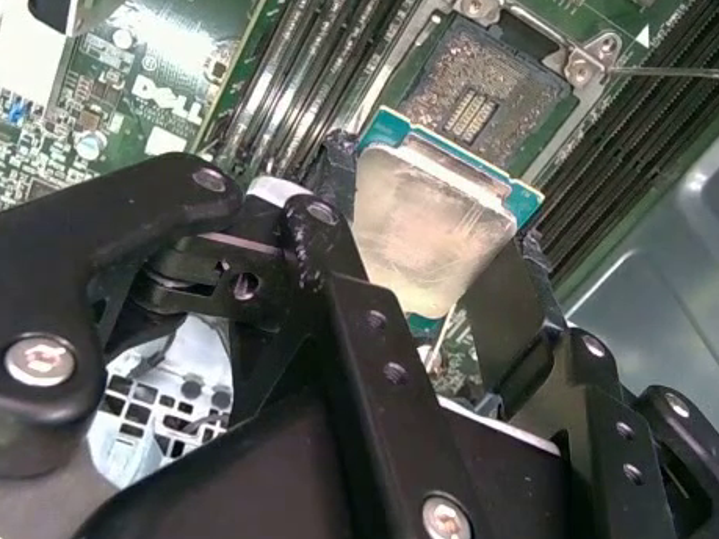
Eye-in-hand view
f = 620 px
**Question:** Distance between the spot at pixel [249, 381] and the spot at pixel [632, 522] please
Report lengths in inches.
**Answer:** It's about 2.4 in.

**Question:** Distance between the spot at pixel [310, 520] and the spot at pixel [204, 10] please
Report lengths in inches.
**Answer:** It's about 7.5 in.

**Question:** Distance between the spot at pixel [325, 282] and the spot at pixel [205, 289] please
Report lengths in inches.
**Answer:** It's about 1.0 in.

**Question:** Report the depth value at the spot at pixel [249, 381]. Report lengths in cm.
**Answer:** It's roughly 10.3 cm from the lens.

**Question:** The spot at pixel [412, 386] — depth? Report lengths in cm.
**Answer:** Roughly 7.8 cm.

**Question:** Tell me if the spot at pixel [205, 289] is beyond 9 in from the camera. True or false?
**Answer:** false

